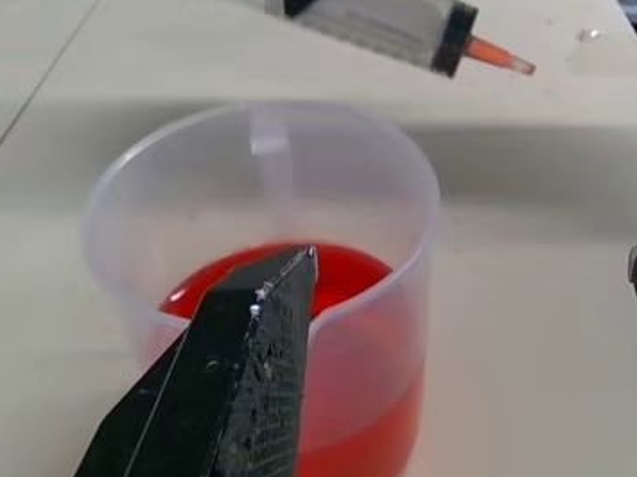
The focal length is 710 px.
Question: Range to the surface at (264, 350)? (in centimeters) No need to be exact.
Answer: 8cm

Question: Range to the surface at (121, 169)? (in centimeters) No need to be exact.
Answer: 21cm

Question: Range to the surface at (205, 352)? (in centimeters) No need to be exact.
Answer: 7cm

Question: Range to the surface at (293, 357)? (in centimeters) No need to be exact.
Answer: 9cm

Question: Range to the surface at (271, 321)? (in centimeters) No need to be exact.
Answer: 8cm

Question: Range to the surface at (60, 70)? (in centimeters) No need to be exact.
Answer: 45cm

